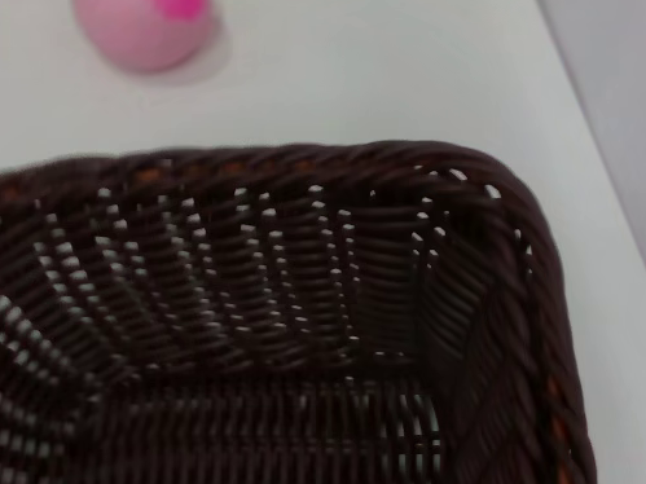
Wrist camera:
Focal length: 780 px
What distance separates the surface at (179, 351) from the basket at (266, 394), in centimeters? 4.0 cm
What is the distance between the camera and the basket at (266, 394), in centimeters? 32.7 cm
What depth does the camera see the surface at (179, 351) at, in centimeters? 31.9 cm
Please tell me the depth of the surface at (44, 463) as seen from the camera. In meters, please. 0.305 m
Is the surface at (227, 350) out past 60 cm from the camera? No
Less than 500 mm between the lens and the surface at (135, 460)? Yes
